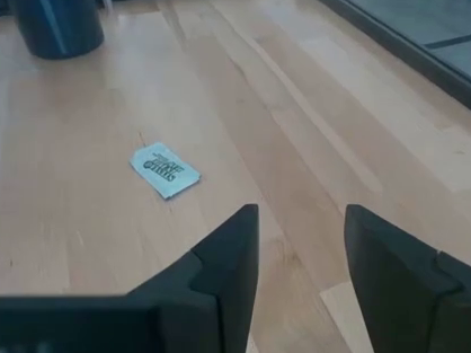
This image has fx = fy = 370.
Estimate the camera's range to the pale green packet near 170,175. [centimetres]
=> 30.0
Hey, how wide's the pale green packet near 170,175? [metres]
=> 0.033
